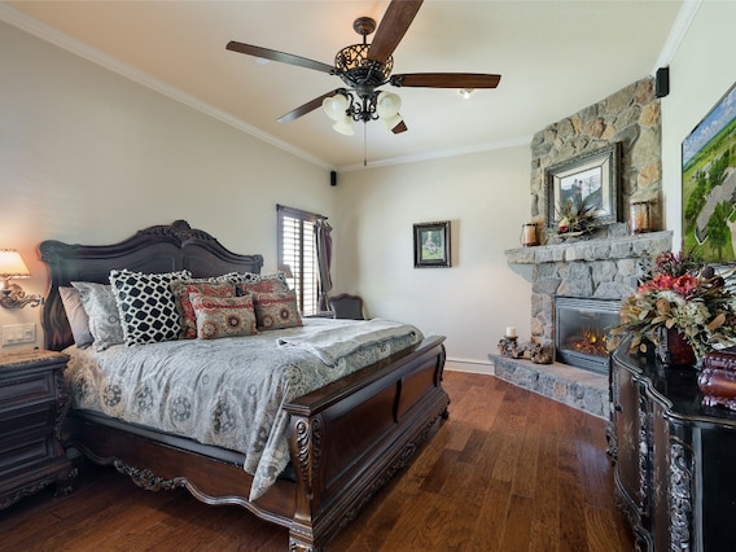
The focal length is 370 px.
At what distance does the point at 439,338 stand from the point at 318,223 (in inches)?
108

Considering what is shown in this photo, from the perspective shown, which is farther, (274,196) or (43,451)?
(274,196)

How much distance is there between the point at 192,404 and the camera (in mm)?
1833

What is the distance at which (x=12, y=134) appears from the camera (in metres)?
2.33

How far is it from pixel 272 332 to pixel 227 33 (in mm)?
2157

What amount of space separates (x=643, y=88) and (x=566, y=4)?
1.51 meters

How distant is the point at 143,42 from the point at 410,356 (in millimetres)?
2972

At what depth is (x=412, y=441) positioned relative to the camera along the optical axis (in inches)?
100

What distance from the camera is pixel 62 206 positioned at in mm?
2588

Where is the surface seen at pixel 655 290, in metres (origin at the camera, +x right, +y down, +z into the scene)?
(1.30, 0.07, 1.68)

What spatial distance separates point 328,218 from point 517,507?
4394 mm

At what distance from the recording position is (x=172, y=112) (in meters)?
3.35

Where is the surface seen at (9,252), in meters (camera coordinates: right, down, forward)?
(-2.17, -0.14, 2.18)

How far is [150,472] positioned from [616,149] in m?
4.46

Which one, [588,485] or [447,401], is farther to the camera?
[447,401]

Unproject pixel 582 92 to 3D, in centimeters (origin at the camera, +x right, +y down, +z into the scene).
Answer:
(200, -172, 347)

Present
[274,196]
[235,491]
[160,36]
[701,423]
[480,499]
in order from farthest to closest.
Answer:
[274,196], [160,36], [480,499], [235,491], [701,423]

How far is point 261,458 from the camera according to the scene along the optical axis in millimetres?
1600

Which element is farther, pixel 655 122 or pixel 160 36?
pixel 655 122

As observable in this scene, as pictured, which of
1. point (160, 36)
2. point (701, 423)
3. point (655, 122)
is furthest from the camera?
point (655, 122)

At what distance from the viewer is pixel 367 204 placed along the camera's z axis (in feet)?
18.3

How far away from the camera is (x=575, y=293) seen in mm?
3982

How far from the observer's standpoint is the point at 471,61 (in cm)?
290
